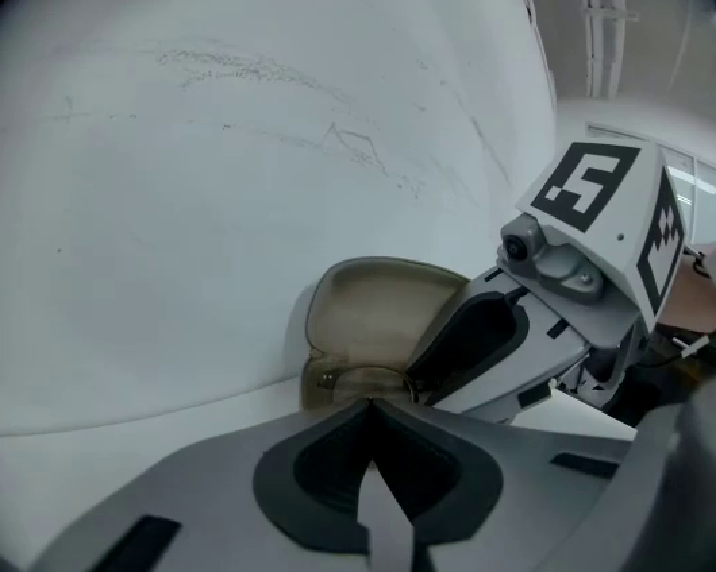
range offset the point at (389, 248) behind the point at (218, 189) ... 97 millimetres
camera range to the point at (191, 216) ... 85 millimetres
distance camera to the point at (266, 185) ... 105 millimetres
